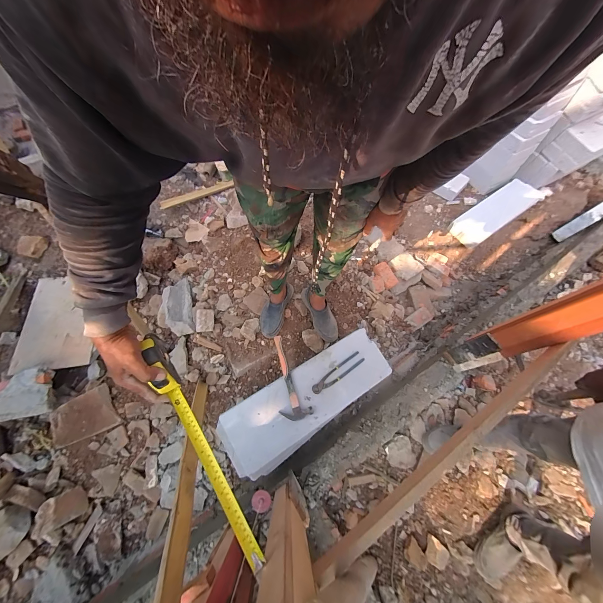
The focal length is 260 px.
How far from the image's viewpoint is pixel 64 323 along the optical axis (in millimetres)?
1236

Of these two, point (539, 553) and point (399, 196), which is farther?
point (539, 553)

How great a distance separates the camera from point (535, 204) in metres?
1.689

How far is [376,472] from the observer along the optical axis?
44.97 inches

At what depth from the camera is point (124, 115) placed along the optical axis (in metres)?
0.235

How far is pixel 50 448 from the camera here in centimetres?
104.1

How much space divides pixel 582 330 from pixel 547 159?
1.579 meters

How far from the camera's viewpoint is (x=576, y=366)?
1.299 m

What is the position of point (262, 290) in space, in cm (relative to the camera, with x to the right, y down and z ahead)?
(-19.8, -5.3, 129.0)

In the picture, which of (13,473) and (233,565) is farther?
(13,473)

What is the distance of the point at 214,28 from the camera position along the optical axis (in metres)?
0.103

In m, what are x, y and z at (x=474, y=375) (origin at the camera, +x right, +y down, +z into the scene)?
(0.884, 0.380, 1.321)

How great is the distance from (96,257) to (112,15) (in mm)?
304

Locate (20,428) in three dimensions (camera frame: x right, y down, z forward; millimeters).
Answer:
(-1174, 531, 1076)

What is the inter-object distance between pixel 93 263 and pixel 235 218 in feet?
3.735

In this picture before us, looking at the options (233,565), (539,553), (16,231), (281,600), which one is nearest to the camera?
(281,600)

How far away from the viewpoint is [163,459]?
1.046 metres

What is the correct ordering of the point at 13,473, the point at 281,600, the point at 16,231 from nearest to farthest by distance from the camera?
the point at 281,600
the point at 13,473
the point at 16,231

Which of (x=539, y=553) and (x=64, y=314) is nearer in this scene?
(x=539, y=553)

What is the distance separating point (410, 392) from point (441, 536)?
55.8cm

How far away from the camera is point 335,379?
91.1 centimetres

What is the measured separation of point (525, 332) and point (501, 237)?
3.951 feet

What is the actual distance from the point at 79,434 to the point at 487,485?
170.8cm
